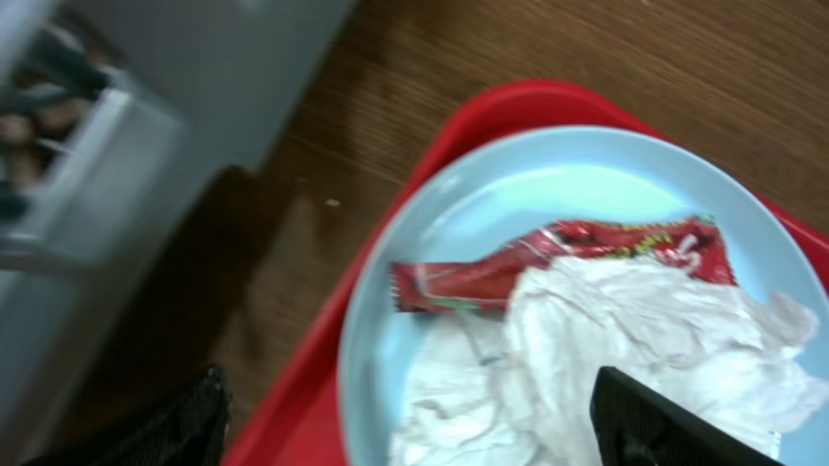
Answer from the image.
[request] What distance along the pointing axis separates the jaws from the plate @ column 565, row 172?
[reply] 100 millimeters
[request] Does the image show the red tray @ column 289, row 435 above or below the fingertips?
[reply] below
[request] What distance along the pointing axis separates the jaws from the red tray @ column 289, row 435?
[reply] 42 millimeters
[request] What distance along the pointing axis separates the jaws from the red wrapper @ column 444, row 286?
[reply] 67 millimeters
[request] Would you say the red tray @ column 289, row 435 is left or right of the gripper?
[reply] left
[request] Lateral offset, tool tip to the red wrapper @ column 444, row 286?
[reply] right 13 millimeters
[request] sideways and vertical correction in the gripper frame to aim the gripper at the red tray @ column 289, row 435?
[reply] left 47 millimeters, down 68 millimeters
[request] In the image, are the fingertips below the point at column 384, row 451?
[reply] no
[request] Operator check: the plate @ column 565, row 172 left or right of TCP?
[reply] right
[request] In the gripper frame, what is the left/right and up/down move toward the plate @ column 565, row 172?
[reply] right 65 millimeters, up 20 millimeters
